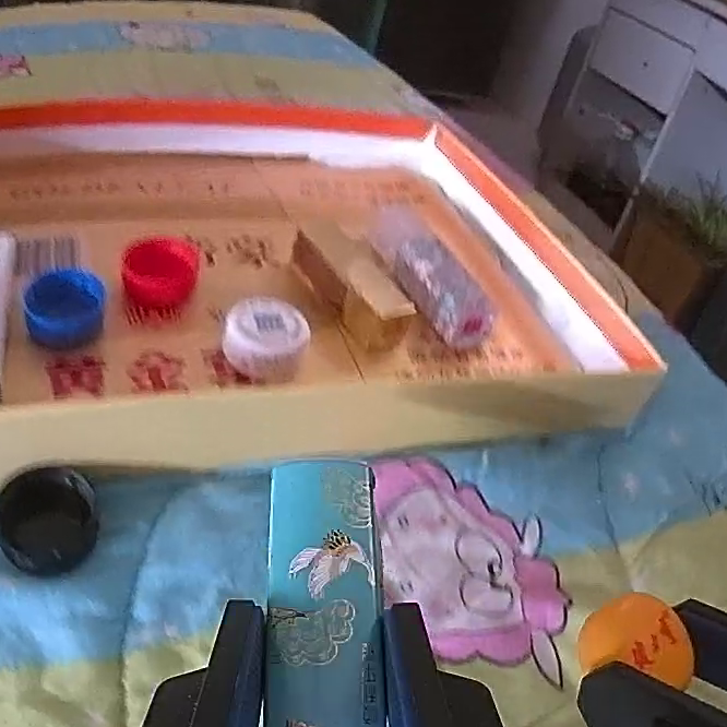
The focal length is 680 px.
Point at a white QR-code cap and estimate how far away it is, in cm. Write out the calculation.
Pixel: (264, 342)
Opposite edges: (222, 331), (307, 348)
Apparent size = sqrt((307 - 222)**2 + (348 - 331)**2) = 87 px
Physical size ~ 2.9 cm
Distance from the camera = focal length * physical size / apparent size = 680 * 2.9 / 87 = 22.7 cm
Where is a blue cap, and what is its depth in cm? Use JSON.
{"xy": [64, 301], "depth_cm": 22.6}
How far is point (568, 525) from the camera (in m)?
0.215
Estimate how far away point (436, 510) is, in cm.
20.6
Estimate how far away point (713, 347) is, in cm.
121.7
